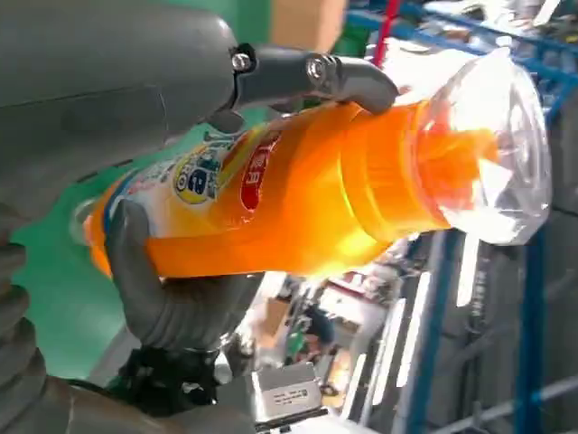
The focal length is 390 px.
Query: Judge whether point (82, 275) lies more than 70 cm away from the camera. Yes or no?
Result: no
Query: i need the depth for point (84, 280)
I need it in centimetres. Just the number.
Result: 42.1
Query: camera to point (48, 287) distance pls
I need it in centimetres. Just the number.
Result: 36.9
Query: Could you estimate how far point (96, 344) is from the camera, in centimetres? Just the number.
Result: 47.6
